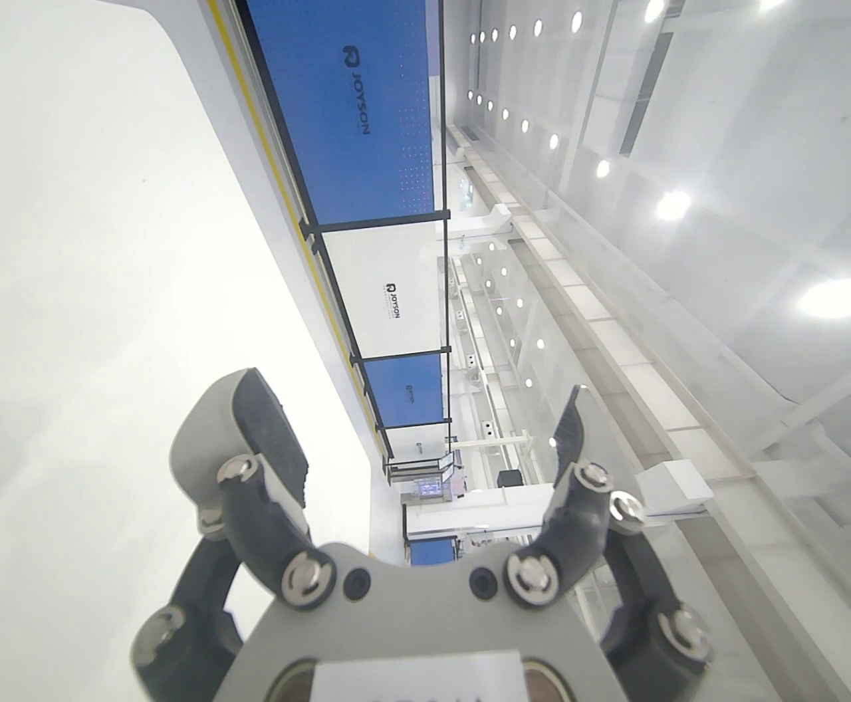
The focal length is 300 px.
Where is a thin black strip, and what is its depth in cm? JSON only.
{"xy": [435, 215], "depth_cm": 218.2}
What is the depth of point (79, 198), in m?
0.189
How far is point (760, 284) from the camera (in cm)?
241.1
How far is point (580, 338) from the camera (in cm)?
437.2
